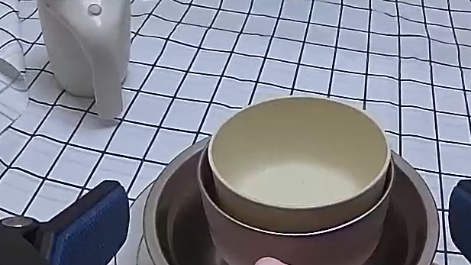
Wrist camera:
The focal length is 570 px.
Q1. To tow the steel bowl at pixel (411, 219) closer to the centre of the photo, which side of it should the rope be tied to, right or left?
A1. Left

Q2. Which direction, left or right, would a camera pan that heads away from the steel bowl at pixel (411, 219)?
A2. Left

